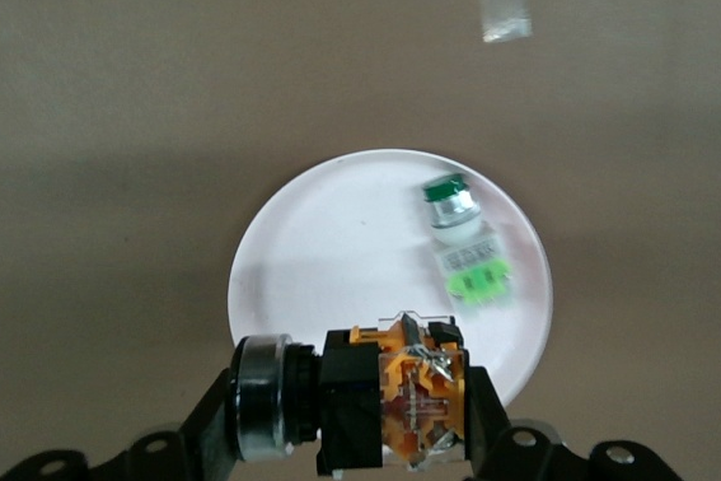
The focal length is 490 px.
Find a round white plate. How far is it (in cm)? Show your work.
Location: (336, 256)
Edge pixels: (247, 228), (551, 298)
Span in the image = √((551 - 247)² + (298 - 228)²) = 312 px
Actual span ≈ 17.6 cm
Depth = focal length × actual span / span in the image = 490 × 17.6 / 312 = 27.6 cm
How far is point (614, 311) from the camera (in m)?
0.30
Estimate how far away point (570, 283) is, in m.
0.30
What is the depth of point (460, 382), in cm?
13.8
